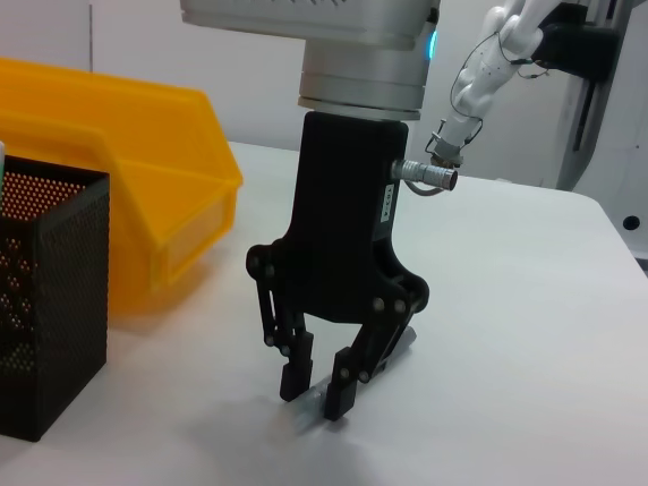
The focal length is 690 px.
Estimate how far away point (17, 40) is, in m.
0.838
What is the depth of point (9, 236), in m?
0.280
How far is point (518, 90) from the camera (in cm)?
226.4
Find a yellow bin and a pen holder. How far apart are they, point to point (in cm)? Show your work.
Yellow bin: pixel (153, 135), depth: about 50.5 cm
Pen holder: pixel (17, 279), depth: about 28.8 cm
Difference across the image: about 8.7 cm
Depth difference = 50.5 - 28.8 = 21.7 cm
Distance = sqrt(difference across the image^2 + depth difference^2) = sqrt(8.7^2 + 21.7^2) = 23.4 cm
